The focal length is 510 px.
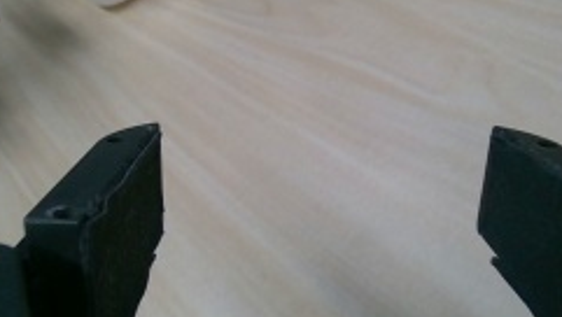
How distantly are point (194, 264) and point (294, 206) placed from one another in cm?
4.3

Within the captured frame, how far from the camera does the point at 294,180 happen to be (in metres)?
0.20

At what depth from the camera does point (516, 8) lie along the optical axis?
0.681 ft

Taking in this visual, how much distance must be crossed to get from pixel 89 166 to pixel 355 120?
0.14m

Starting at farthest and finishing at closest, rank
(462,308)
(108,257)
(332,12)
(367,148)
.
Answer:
(332,12)
(367,148)
(462,308)
(108,257)

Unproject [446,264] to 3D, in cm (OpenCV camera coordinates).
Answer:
(5.0, 3.2, 15.8)

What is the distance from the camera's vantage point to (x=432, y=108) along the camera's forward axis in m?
0.19

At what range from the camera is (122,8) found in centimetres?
32.9

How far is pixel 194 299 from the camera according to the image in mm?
182

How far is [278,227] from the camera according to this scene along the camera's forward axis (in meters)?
0.19

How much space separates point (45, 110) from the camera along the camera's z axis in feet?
0.94

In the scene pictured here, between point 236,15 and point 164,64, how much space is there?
0.05 metres

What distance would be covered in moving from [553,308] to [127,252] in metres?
0.07

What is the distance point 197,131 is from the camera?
0.23 m

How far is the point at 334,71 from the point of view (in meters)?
0.22

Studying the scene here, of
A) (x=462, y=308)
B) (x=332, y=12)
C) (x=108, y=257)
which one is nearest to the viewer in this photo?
(x=108, y=257)

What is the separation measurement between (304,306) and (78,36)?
0.25m

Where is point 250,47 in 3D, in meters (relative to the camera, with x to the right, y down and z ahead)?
(-0.015, -0.057, 0.254)

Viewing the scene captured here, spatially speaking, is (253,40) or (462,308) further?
(253,40)

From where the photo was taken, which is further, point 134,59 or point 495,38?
point 134,59

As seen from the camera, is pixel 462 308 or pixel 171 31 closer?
pixel 462 308

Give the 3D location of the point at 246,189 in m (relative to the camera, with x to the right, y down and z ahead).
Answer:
(-0.014, 0.012, 0.202)

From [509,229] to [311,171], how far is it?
109 mm
